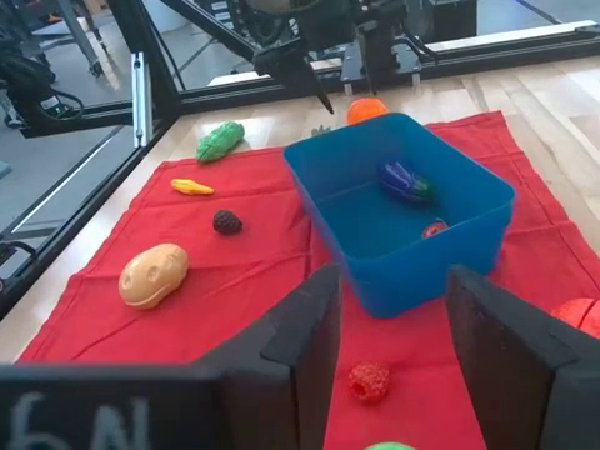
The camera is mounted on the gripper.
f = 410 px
Operator: Tell me how much farther the gripper must advance to line up with the dark eggplant @ [405, 184].
Robot: 28.5cm
Operator: Left or right of the gripper: the dark eggplant @ [405, 184]?
Robot: right
